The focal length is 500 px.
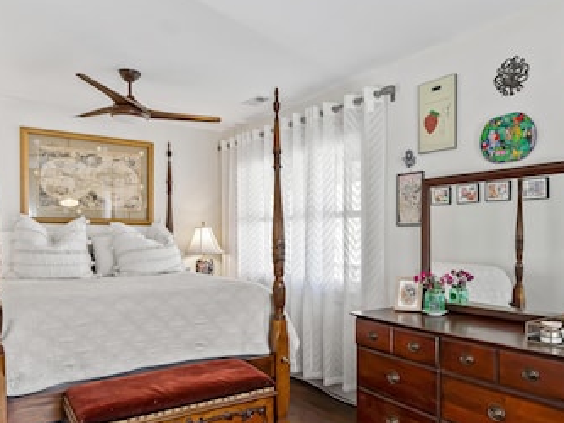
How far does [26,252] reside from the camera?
4.10m

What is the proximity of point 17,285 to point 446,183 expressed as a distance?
2.93 m

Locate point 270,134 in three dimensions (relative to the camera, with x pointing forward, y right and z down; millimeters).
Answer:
(4770, -85, -713)

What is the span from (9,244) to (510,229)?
4032mm

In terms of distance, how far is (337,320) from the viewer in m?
3.72

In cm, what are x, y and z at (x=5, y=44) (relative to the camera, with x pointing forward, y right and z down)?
(346, -172, -105)

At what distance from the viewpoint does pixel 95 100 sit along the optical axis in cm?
472

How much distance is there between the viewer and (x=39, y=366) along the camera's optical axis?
2.51 metres

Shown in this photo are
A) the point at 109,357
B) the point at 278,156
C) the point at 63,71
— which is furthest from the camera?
the point at 63,71

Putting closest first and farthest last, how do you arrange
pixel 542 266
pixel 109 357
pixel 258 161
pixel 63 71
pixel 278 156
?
pixel 542 266, pixel 109 357, pixel 278 156, pixel 63 71, pixel 258 161

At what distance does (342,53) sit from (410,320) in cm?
182

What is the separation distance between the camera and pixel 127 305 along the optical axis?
2.87 m

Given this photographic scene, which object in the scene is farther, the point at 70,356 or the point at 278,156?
the point at 278,156

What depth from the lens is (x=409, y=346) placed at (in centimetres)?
239

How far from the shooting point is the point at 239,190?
524 cm

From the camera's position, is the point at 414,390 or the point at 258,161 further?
the point at 258,161

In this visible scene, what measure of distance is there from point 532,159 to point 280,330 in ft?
5.83

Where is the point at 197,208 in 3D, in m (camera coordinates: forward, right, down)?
(5.71, -0.90, -0.02)

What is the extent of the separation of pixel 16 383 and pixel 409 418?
6.11ft

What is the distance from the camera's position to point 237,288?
126 inches

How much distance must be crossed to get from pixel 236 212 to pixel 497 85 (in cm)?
331

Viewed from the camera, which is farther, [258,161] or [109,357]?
[258,161]

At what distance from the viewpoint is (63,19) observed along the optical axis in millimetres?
3043
